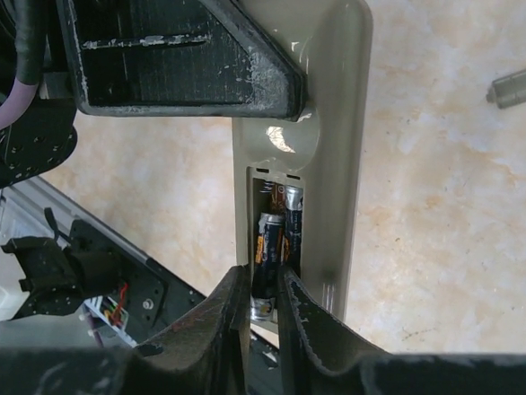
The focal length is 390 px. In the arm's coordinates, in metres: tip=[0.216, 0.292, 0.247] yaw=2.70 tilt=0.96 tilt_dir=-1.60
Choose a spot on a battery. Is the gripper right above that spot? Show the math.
Battery: at (268, 247)
Spot straight below the gripper: (261, 271)
Error right in the image ≈ 0.005 m
Error up in the image ≈ 0.010 m
Image right, in the arm's axes = (cos(yaw), sin(yaw)) = (cos(2.70), sin(2.70)) = (-0.904, 0.427)
Image up, in the arm's axes = (-sin(yaw), cos(yaw)) = (-0.427, -0.904)
Move = error right × image right + error up × image up = 0.005 × (-0.904, 0.427) + 0.010 × (-0.427, -0.904) = (-0.009, -0.007) m
Target = tip + move = (0.216, 0.292) + (-0.009, -0.007) = (0.207, 0.285) m
Length of the move = √((-0.009)² + (-0.007)²) = 0.011 m
Lined up (within 0.02 m)? 0.011 < 0.02, so yes
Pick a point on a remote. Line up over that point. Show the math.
Remote: at (341, 162)
Spot straight below the gripper: (261, 271)
Error right in the image ≈ 0.034 m
Error up in the image ≈ 0.039 m
Image right, in the arm's axes = (cos(yaw), sin(yaw)) = (cos(2.70), sin(2.70)) = (-0.904, 0.427)
Image up, in the arm's axes = (-sin(yaw), cos(yaw)) = (-0.427, -0.904)
Move = error right × image right + error up × image up = 0.034 × (-0.904, 0.427) + 0.039 × (-0.427, -0.904) = (-0.047, -0.021) m
Target = tip + move = (0.216, 0.292) + (-0.047, -0.021) = (0.169, 0.271) m
Length of the move = √((-0.047)² + (-0.021)²) = 0.051 m
Lined up to begin with (within 0.02 m)? 0.051 ≥ 0.02, so no
